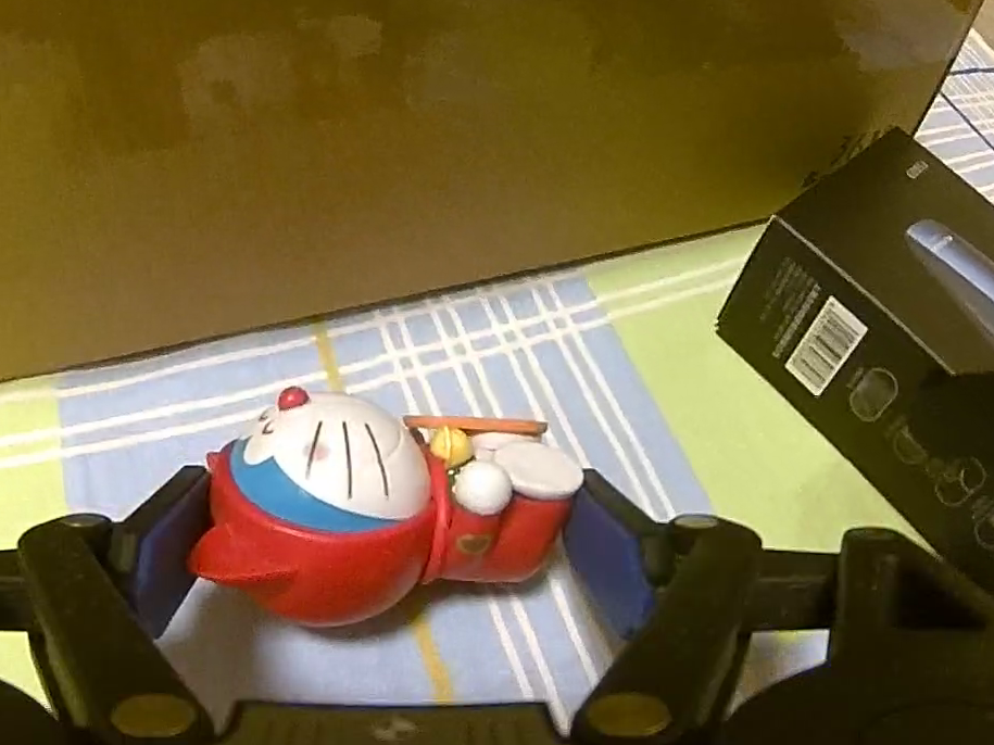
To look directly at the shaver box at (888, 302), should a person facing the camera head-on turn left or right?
left
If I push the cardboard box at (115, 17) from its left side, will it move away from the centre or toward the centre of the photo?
toward the centre
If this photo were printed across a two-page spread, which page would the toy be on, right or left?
left
